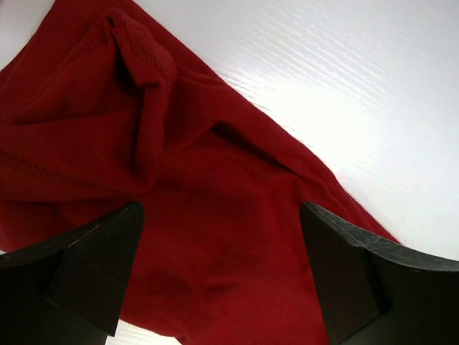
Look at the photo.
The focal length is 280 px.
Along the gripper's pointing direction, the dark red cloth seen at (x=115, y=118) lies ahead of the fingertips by 1.4 in.
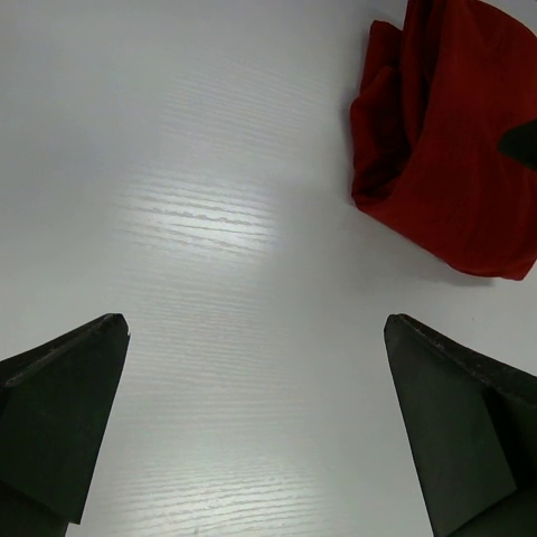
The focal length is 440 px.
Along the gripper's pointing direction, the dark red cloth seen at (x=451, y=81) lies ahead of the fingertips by 8.4 in.
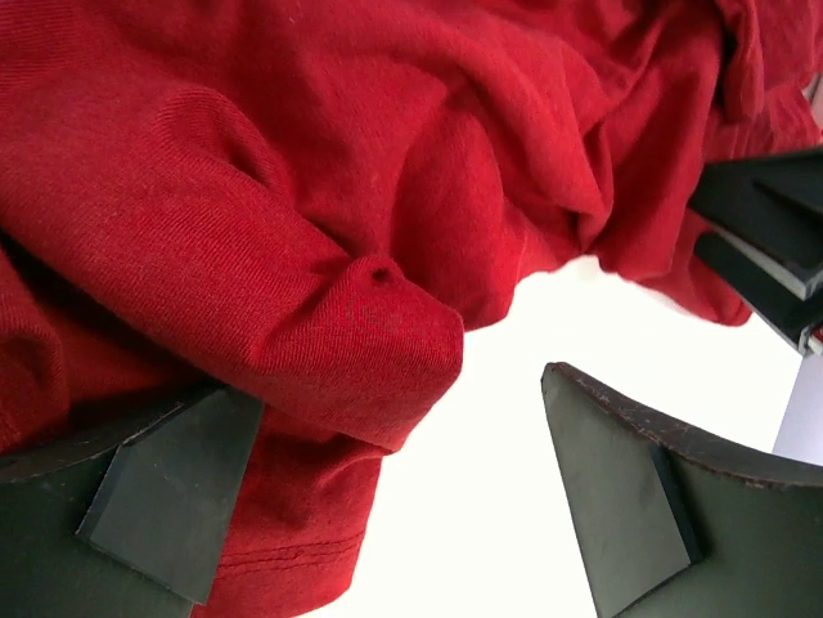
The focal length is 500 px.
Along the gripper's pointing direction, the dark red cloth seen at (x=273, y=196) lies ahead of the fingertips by 0.5 in.
